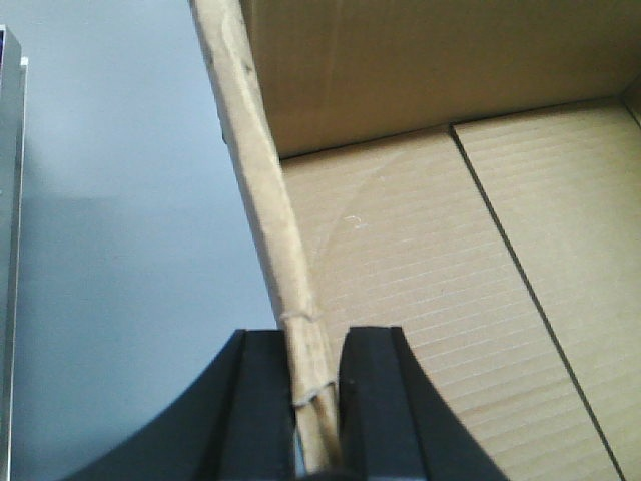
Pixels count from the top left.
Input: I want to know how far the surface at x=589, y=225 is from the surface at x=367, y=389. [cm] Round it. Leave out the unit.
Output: 31
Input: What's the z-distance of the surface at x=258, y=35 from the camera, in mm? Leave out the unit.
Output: 234
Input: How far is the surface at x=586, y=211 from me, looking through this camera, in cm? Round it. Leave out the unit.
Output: 34
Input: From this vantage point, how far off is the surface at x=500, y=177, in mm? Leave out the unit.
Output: 343
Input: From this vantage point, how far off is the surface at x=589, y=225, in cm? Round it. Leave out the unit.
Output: 33
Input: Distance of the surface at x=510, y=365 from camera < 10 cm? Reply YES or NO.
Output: NO.
